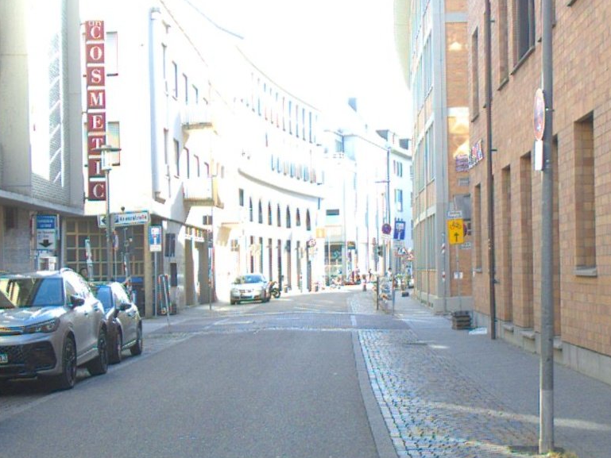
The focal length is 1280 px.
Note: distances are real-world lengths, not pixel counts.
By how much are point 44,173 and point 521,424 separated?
822 inches

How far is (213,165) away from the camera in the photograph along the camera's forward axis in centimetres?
6897

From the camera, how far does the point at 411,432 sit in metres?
12.2

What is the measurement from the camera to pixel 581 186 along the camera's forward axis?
1895cm

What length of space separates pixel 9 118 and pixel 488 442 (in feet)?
63.8

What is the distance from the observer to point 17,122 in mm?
28602

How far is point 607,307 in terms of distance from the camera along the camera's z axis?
55.6ft

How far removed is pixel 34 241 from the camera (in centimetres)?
2943

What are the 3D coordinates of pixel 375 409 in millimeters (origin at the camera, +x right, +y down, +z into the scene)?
(766, 1899, 14037)

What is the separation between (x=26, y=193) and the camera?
2856 cm

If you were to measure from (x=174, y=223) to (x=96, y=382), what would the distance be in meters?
34.1

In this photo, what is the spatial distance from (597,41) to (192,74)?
43571mm

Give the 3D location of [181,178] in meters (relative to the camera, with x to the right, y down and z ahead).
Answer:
(-5.29, -2.07, 54.78)

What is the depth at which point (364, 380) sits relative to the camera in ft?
58.8

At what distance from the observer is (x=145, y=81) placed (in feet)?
153

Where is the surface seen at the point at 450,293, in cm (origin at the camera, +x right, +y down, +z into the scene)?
(517, 221, 4600)
